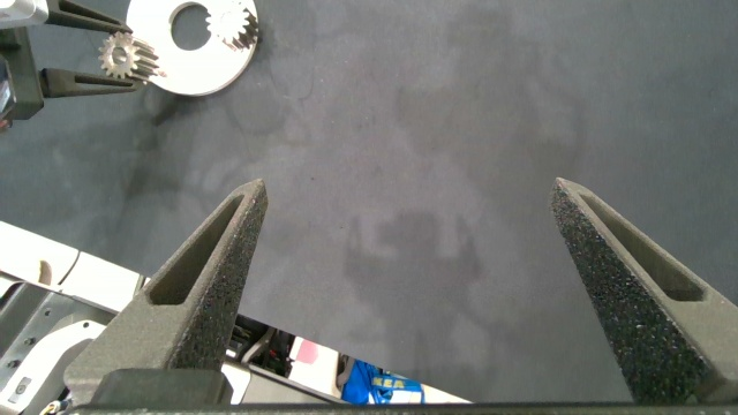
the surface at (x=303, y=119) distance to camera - 0.38 m
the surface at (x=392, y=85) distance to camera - 0.37 m
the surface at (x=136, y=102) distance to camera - 0.39 m
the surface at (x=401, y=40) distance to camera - 0.37 m
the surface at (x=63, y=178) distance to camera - 0.40 m
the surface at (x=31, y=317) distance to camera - 0.45 m
